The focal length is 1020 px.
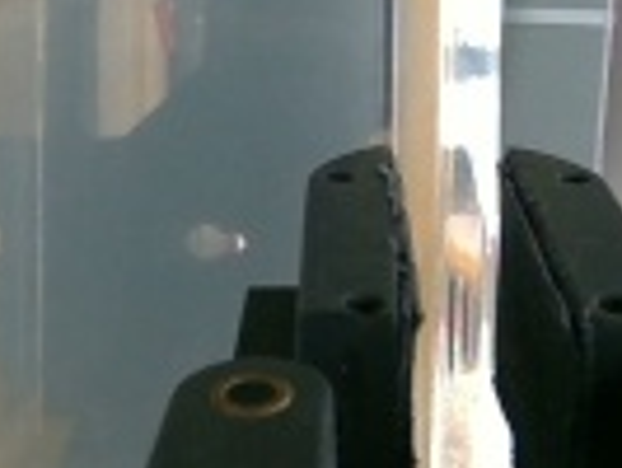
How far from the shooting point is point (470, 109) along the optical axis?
87mm

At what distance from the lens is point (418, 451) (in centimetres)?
8.9

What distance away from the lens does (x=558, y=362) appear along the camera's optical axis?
0.08 metres

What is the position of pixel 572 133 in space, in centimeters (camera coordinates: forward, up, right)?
(218.6, 22.0, 57.6)

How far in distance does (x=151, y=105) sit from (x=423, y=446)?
0.10 meters

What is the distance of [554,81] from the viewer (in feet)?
7.05

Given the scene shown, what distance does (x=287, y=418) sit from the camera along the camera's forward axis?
0.239 feet

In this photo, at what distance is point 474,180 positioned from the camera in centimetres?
8.9

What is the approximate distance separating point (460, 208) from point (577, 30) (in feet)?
7.06

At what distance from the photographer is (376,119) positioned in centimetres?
17.7

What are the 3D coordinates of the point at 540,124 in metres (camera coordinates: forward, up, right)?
(2.175, 0.239, 0.501)

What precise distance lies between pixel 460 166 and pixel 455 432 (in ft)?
0.08

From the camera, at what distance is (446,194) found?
8.8cm

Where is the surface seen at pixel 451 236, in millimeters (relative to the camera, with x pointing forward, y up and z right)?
(89, 0, 12)

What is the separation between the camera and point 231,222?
17.9cm
